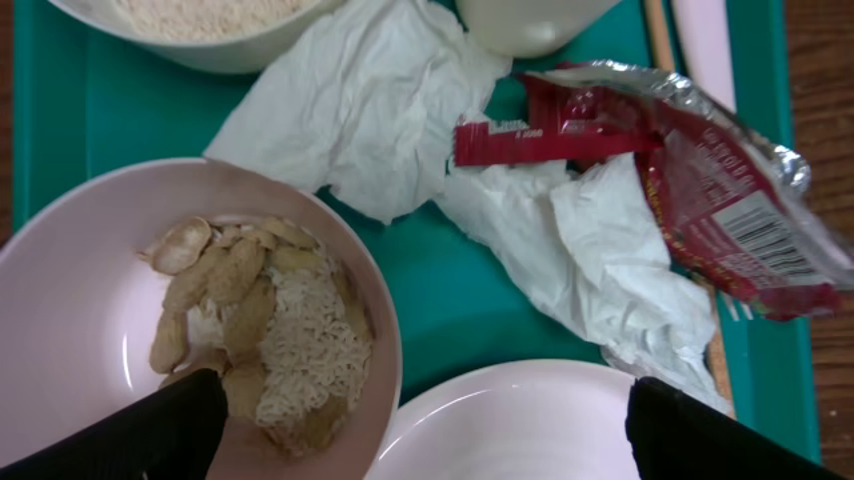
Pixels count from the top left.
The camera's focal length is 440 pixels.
The forward offset of the teal tray at (116, 108) from the gripper's fingertips along the gripper's axis is 10.3 cm.
To center on the white round plate at (523, 420), the arm must translate right.
To line the gripper up with the teal tray at (116, 108), it should move 12.2 cm left and 4.5 cm up.
